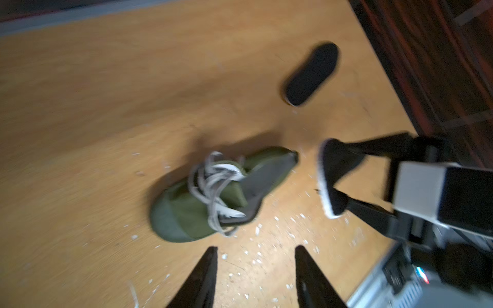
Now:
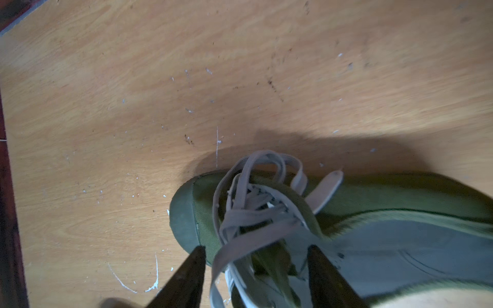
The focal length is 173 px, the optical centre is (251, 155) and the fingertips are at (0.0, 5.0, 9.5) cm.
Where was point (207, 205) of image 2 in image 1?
[183, 198]
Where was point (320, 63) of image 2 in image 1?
[215, 113]
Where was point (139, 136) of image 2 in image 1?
[81, 188]
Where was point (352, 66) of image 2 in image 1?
[229, 112]
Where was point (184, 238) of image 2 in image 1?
[167, 232]
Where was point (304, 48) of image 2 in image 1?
[205, 107]
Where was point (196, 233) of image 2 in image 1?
[177, 223]
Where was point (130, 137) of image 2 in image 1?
[67, 192]
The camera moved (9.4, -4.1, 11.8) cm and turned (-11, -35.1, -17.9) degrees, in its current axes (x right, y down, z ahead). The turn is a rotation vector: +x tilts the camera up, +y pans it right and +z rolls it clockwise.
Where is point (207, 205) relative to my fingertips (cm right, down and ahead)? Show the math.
In image 1: (183, 198)
Lens distortion: small
Without the rotation = (183, 198) rotated by (11, 35.1, 17.9) degrees = (288, 157)
Disparity in x = 288 - 207 = 81 px
Pixels from centre = 288 - 251 = 37 px
Depth = (focal length * move right - pixels from centre * move ahead) / disparity = (173 * 9.4 - 37 * 11.8) / 81 = (1626.2 - 436.6) / 81 = 1189.6 / 81 = 14.7 cm
Right of the camera ≈ -3.7 cm
Down from the camera ≈ 4.0 cm
From the fingertips = (right, down, depth) - fingertips = (-3.7, 4.0, 14.7) - (0.0, 5.0, 9.5) = (-3.7, -1.0, 5.2) cm
Is that point where the fingertips would close? no
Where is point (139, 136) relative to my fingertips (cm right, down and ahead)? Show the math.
In image 1: (81, 188)
Lens distortion: small
Without the rotation = (81, 188) rotated by (11, 35.1, 17.9) degrees = (224, 124)
Disparity in x = 224 - 139 = 85 px
Pixels from centre = 224 - 251 = -27 px
Depth = (focal length * move right - pixels from centre * move ahead) / disparity = (173 * 9.4 - (-27) * 11.8) / 85 = (1626.2 - (-318.6)) / 85 = 1944.8 / 85 = 22.9 cm
Right of the camera ≈ -14.9 cm
Down from the camera ≈ -2.3 cm
From the fingertips = (right, down, depth) - fingertips = (-14.9, -2.3, 22.9) - (0.0, 5.0, 9.5) = (-14.9, -7.3, 13.4) cm
Is that point where the fingertips would close? no
